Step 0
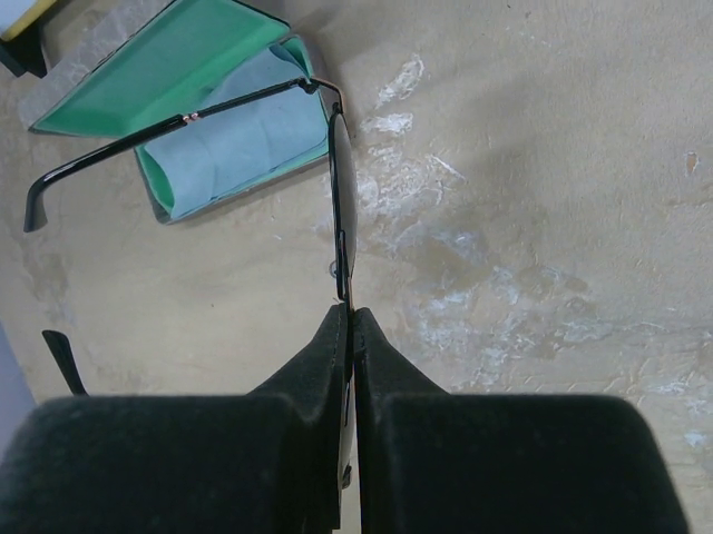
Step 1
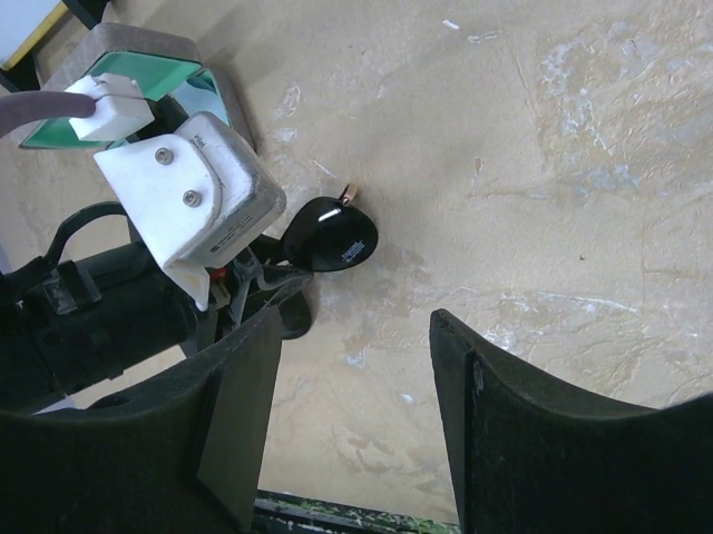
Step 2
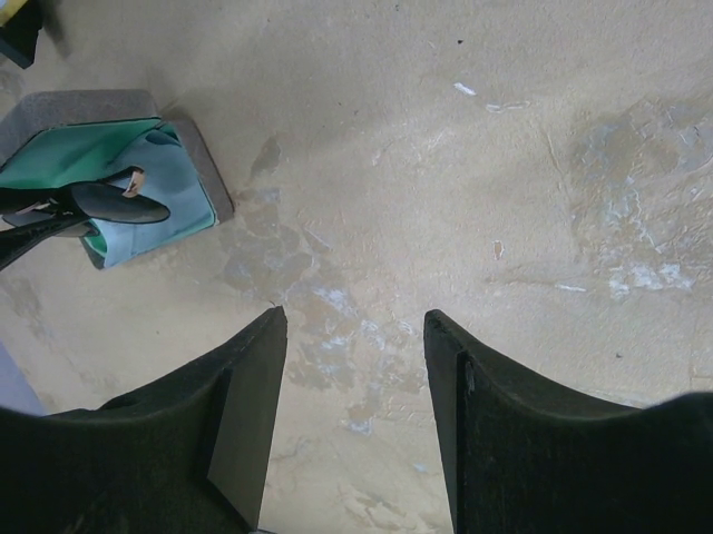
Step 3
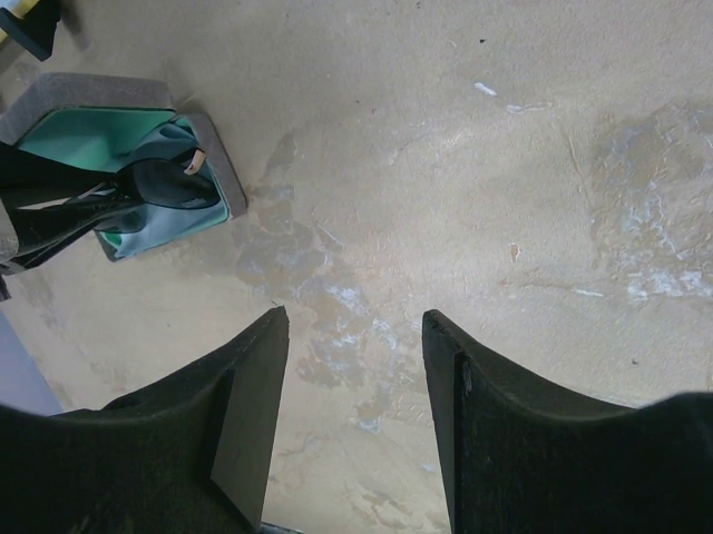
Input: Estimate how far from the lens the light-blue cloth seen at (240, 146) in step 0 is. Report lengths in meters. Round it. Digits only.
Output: 0.28
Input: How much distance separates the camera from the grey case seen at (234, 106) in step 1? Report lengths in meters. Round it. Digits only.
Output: 0.31
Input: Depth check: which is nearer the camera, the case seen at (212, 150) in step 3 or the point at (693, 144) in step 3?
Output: point at (693, 144) in step 3
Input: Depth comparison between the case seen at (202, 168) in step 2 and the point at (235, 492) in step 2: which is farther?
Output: case seen at (202, 168) in step 2
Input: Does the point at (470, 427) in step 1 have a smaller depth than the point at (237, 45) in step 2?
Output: yes
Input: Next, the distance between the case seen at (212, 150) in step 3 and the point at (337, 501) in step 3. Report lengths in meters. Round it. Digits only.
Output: 0.29
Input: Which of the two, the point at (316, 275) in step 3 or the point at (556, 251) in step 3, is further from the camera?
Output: point at (316, 275) in step 3
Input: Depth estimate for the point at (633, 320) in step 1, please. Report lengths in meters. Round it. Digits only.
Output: 0.22
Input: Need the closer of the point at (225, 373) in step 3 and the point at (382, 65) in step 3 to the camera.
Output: point at (225, 373) in step 3
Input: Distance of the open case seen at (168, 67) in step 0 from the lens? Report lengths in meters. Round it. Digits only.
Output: 0.24
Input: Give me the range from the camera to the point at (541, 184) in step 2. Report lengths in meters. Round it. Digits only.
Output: 0.18
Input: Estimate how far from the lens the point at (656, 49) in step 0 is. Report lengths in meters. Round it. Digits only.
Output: 0.17
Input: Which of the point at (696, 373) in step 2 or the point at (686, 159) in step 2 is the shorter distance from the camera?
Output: point at (686, 159) in step 2
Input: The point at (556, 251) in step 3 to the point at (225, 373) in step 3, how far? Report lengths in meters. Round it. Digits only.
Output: 0.16
